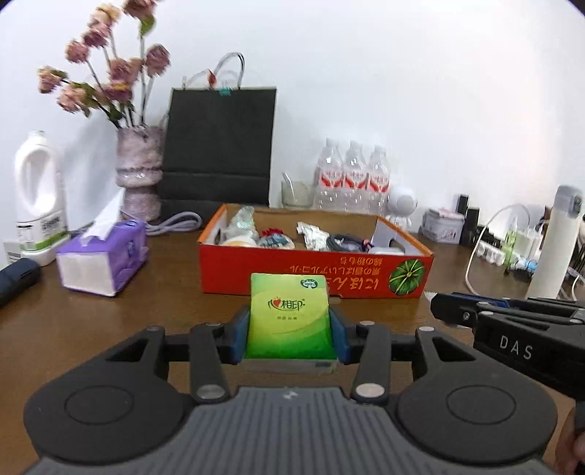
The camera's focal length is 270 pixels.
The span of the green tissue pack located at [289, 312] from edge to edge is 3.9 cm.
In camera coordinates, the green tissue pack located at [289, 312] has a depth of 13.4 cm.
